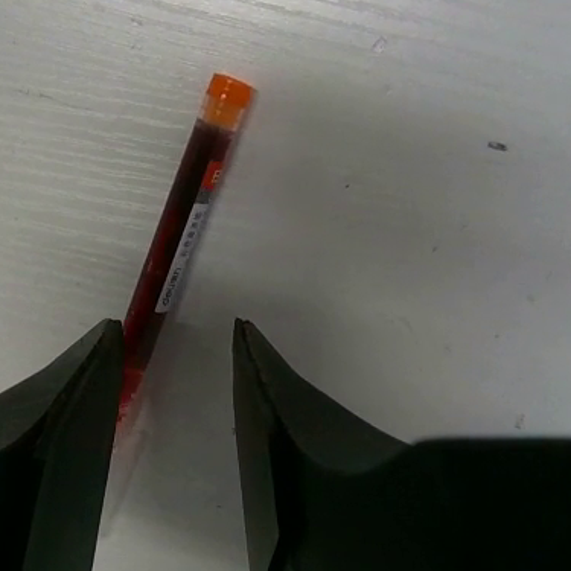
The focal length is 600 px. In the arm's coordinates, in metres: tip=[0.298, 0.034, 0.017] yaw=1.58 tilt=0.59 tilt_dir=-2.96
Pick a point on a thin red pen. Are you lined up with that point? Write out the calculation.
Thin red pen: at (178, 220)
Spot straight below the gripper: (180, 321)
Gap right in the image ≈ 0.000 m
Gap up in the image ≈ 0.029 m
Image right, in the arm's axes = (cos(yaw), sin(yaw)) = (cos(1.58), sin(1.58)) = (-0.009, 1.000)
Image up, in the arm's axes = (-sin(yaw), cos(yaw)) = (-1.000, -0.009)
Move = gap right × image right + gap up × image up = 0.000 × (-0.009, 1.000) + 0.029 × (-1.000, -0.009) = (-0.029, 0.000) m
New position = tip + move = (0.298, 0.034) + (-0.029, 0.000) = (0.269, 0.034) m
Distance to move = √((-0.029)² + 0.000²) = 0.029 m
Lined up (within 0.02 m)? 0.029 ≥ 0.02, so no
